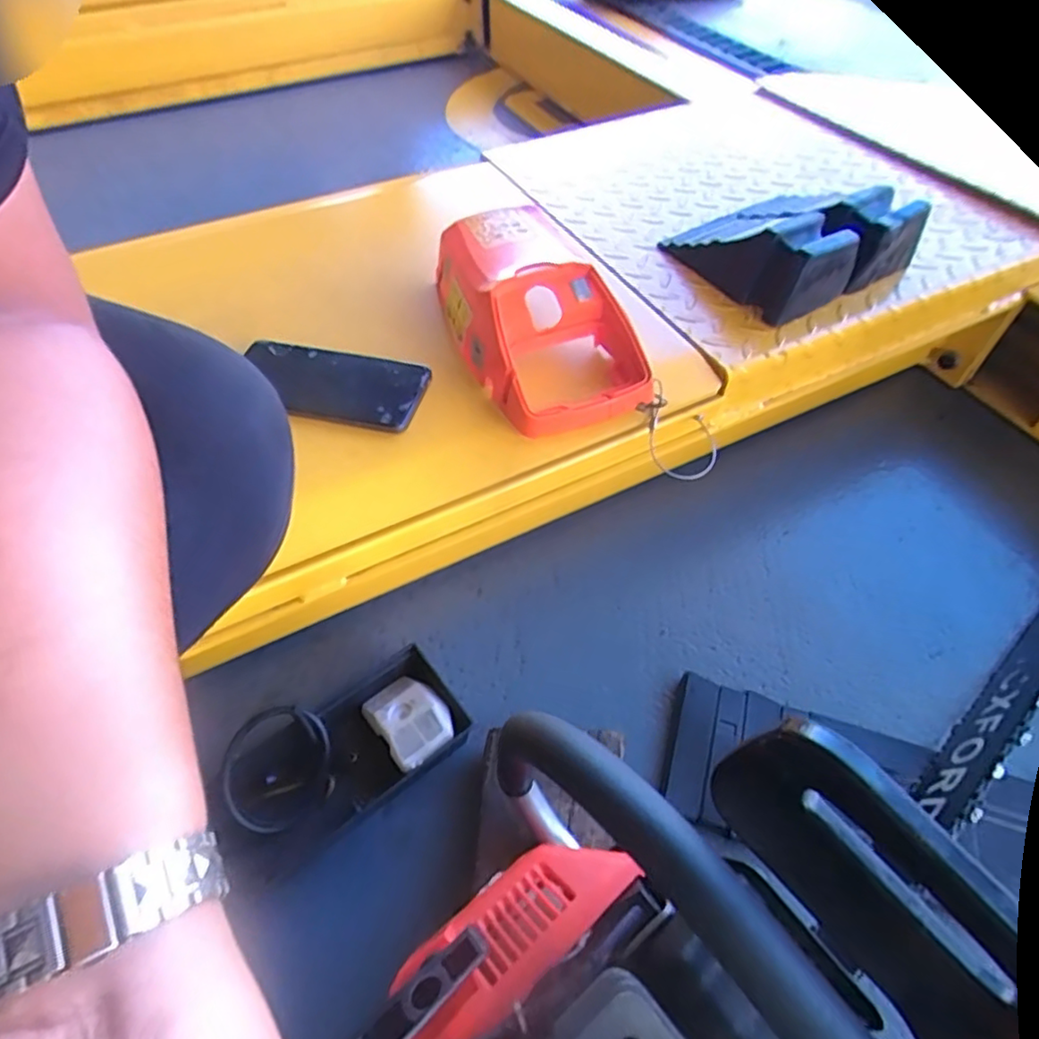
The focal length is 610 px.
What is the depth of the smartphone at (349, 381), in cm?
51.0
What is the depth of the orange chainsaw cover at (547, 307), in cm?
52.0
